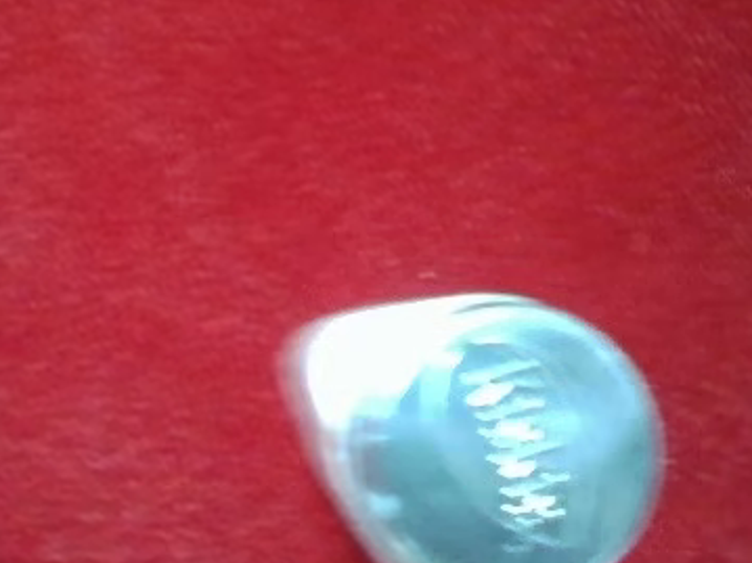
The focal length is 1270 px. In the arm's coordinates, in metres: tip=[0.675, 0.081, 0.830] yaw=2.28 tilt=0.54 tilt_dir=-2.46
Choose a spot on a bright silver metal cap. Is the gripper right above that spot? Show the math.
Bright silver metal cap: pixel (482, 434)
Where the gripper would land: (292, 449)
Offset right in the picture ≈ 0.017 m
Offset up in the picture ≈ 0.006 m
Picture right, in the arm's axes = (cos(yaw), sin(yaw)) = (cos(2.28), sin(2.28)) = (-0.651, 0.759)
Picture up, in the arm's axes = (-sin(yaw), cos(yaw)) = (-0.759, -0.651)
Move = offset right · picture right + offset up · picture up = 0.017 · (-0.651, 0.759) + 0.006 · (-0.759, -0.651) = (-0.016, 0.009) m
New position = tip + move = (0.675, 0.081) + (-0.016, 0.009) = (0.659, 0.090) m
Length of the move = √((-0.016)² + 0.009²) = 0.018 m
Lined up (within 0.02 m)? 0.018 < 0.02, so yes
